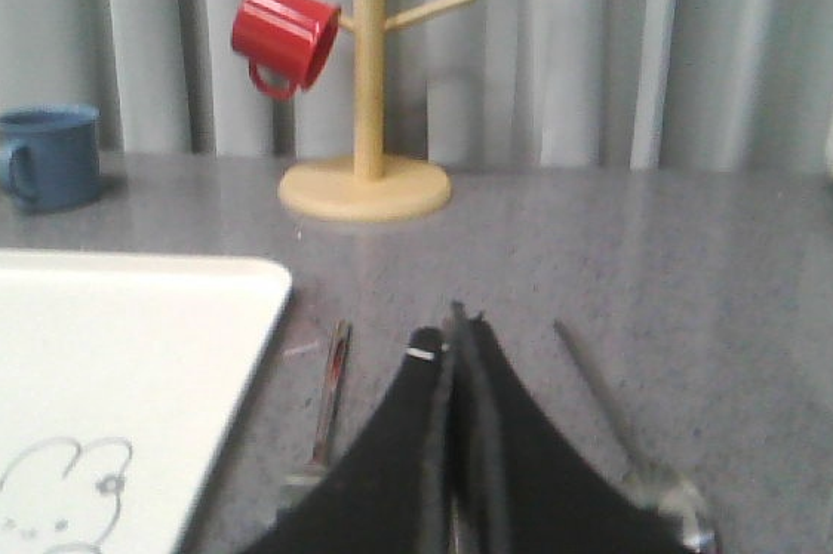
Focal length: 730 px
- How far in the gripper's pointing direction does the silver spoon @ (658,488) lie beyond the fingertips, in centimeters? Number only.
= 14
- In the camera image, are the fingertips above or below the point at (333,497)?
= above
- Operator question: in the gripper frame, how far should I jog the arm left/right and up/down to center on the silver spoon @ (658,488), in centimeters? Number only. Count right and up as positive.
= (9, -15)
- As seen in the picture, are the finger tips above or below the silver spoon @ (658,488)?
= above
